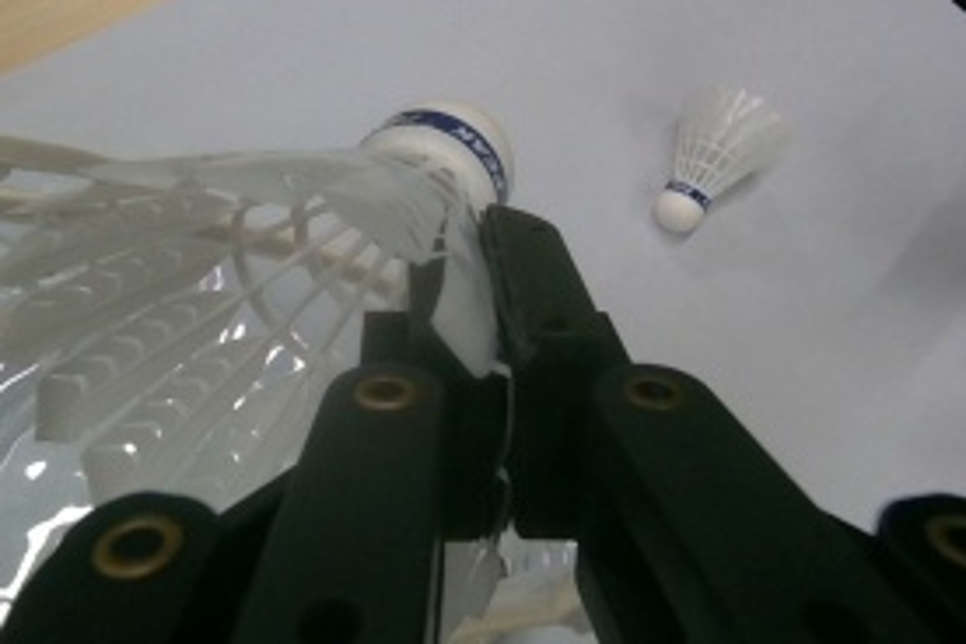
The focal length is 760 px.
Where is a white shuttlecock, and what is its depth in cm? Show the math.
Pixel: (729, 131)
Opposite edges: (655, 207), (761, 101)
Size in the image = √((761 - 655)² + (207 - 101)²) = 150 px
True size ≈ 7.9 cm
Distance from the camera = focal length · true size / size in the image = 760 · 7.9 / 150 = 40.0 cm
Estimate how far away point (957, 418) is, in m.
0.41
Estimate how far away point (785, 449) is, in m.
0.39
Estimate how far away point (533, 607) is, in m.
0.34
